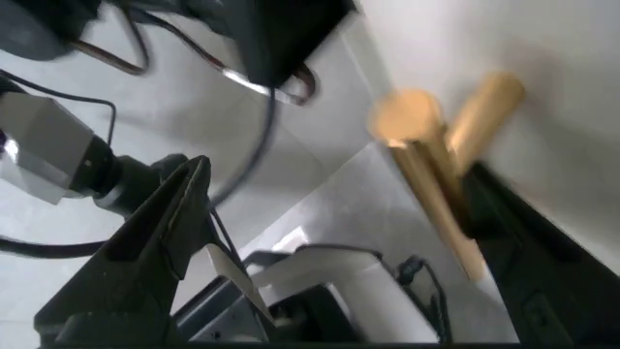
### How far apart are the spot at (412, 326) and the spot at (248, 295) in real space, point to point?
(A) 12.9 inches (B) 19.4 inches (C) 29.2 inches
A

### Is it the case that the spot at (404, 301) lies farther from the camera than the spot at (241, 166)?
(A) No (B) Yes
A

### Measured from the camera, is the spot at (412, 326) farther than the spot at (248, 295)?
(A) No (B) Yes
B

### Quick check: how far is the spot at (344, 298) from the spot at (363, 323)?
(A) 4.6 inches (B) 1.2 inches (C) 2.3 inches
C

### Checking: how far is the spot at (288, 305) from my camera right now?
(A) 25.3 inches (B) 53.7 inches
A

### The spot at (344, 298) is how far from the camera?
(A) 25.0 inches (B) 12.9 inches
A

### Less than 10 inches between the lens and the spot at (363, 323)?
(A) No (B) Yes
A

